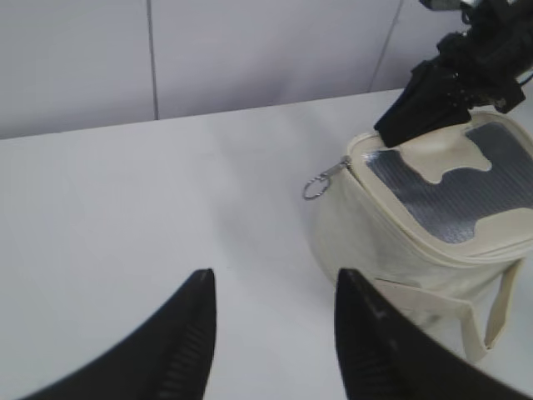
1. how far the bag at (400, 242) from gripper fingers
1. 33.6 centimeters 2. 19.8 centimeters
2
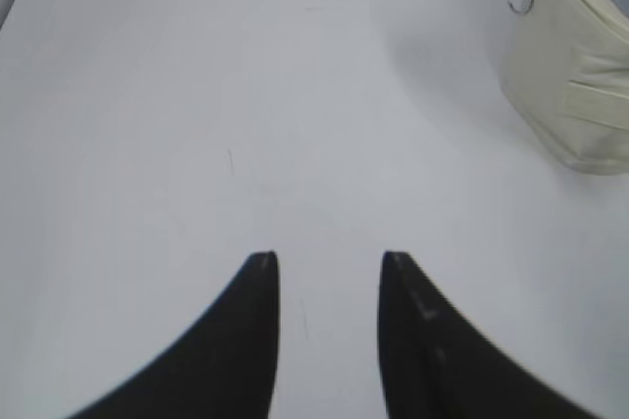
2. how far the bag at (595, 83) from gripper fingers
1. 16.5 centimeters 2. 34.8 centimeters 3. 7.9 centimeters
2
